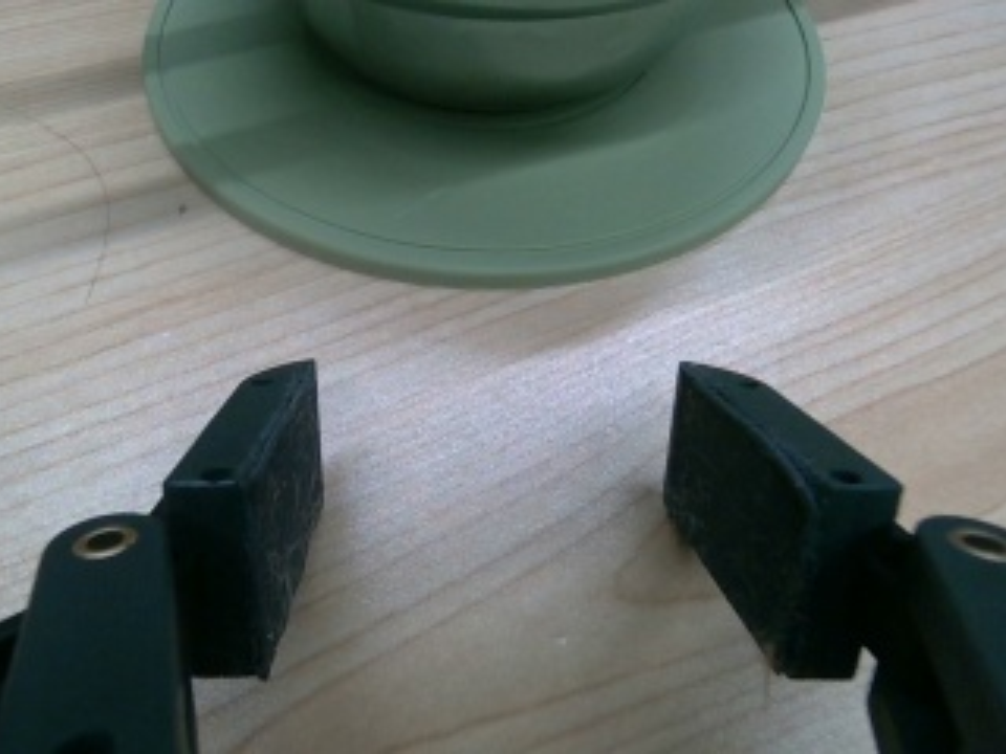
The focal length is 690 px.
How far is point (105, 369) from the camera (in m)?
0.120
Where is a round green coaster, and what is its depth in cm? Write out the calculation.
Pixel: (425, 196)
Edges: (168, 142), (806, 142)
Size in the image = 806 − 168 = 638 px
True size ≈ 13.6 cm
Depth = focal length × true size ÷ size in the image = 690 × 13.6 ÷ 638 = 14.7 cm
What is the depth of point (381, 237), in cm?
13.1
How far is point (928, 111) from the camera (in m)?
0.155
